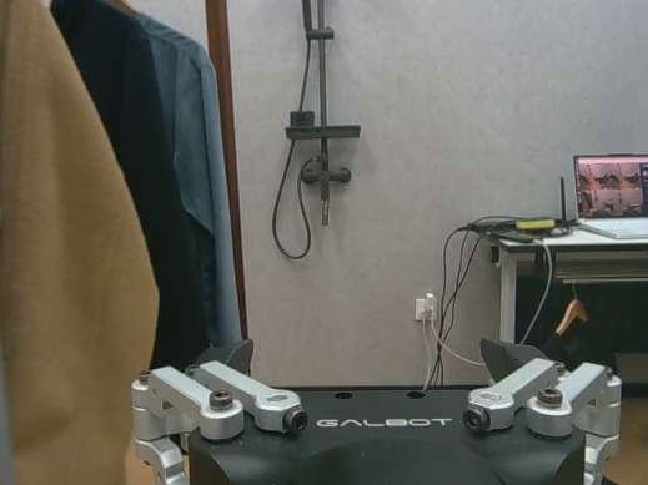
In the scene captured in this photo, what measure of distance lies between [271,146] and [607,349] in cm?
137.4

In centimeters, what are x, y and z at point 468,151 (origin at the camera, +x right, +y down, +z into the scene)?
(55.7, -35.0, 186.2)

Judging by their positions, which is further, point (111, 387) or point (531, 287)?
point (531, 287)

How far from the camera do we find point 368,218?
6.349 ft

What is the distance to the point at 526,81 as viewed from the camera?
1803mm

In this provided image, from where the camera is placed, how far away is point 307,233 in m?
1.96

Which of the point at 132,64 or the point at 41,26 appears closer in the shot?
the point at 41,26

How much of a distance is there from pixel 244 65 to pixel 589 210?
1.36 metres

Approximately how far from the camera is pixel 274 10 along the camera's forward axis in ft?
6.04

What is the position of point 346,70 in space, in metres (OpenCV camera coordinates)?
(0.086, -0.654, 1.854)

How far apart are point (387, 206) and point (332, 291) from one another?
40.7 cm

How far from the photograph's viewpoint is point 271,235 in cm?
197.6

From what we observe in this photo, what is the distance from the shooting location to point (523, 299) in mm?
1682

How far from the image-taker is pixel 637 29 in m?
1.74

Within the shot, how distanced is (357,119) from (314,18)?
40.3 cm

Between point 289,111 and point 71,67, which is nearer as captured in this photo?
point 71,67

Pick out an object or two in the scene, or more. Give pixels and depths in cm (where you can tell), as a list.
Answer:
- clothes rack post [219, 55]
- garment [200, 142]: 74.4 cm

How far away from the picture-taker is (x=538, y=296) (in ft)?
5.33
